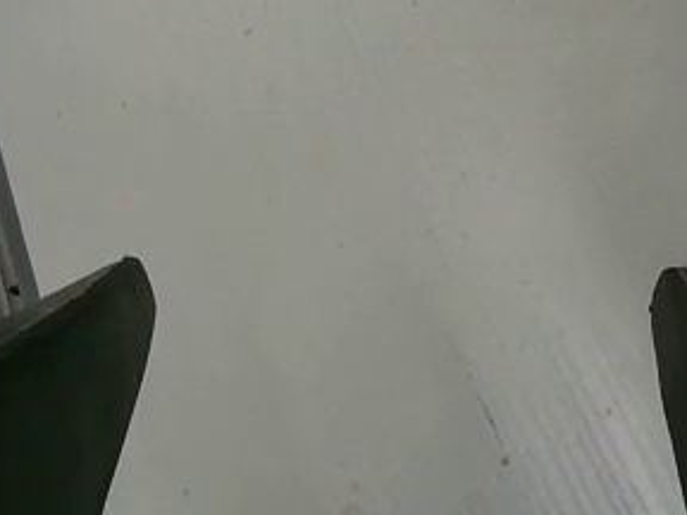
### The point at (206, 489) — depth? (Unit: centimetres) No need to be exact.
Around 33 cm

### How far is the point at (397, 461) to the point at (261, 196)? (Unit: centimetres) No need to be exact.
Around 11 cm

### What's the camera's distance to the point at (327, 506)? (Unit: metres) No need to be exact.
Around 0.31 m

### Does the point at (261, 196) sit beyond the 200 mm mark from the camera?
Yes

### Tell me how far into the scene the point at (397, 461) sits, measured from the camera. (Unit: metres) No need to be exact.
Around 0.29 m

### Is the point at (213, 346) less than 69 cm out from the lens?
Yes

